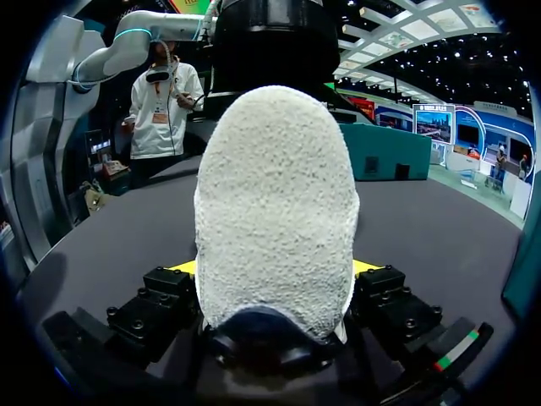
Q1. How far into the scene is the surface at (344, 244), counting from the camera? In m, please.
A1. Approximately 0.060 meters.

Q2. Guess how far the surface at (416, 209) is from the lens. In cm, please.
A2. The camera is 24.5 centimeters from the surface at (416, 209).

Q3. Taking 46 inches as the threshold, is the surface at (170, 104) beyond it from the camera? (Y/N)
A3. N

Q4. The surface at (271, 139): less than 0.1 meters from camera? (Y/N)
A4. Y

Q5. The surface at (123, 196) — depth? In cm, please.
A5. 34.6 centimeters from the camera.

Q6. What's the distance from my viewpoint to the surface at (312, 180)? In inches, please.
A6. Looks like 2.4 inches.

